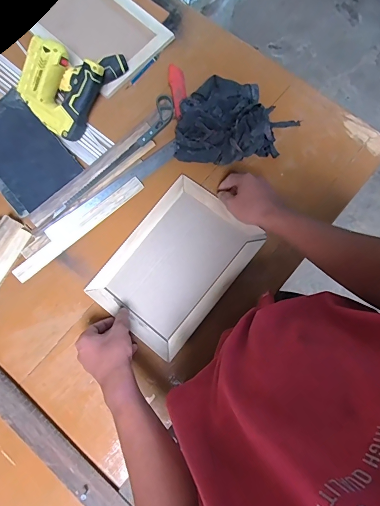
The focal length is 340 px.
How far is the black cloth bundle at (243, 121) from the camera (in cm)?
67.8
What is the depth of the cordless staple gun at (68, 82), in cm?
67.5
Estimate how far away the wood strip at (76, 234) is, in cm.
66.3
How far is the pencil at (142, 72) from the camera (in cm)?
74.4
